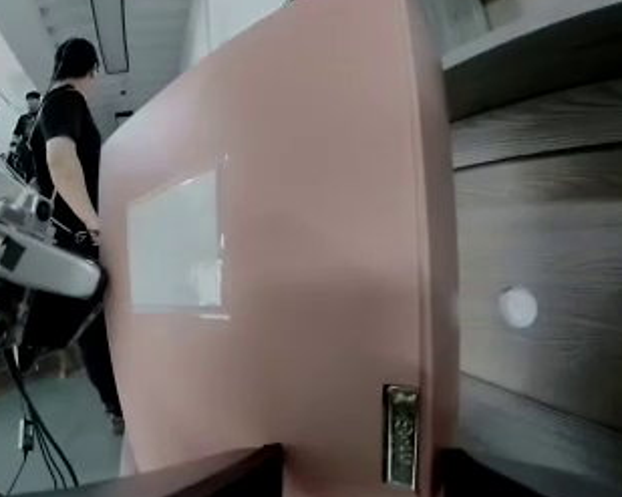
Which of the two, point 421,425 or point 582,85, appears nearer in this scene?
point 421,425

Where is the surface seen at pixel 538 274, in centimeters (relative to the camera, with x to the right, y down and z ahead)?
(23.8, 2.0, 26.7)

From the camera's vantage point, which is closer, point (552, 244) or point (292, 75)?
point (292, 75)

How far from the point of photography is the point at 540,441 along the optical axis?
0.21 metres

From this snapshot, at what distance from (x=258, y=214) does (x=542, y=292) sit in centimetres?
31.1

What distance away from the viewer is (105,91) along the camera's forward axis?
9.276ft

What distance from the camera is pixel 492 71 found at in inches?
7.46

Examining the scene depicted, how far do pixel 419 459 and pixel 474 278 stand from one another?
328 mm

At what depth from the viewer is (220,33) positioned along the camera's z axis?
129.1 centimetres

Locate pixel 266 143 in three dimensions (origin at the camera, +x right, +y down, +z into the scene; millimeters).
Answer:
(-16, -36, 106)

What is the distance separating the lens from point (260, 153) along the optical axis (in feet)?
0.35

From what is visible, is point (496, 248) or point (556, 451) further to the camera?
point (496, 248)

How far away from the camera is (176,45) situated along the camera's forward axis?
8.307 ft

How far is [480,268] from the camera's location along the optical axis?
0.34 meters

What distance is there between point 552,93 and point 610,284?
18.3cm

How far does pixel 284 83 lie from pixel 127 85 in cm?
379.0

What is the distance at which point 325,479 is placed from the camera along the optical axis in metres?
0.09
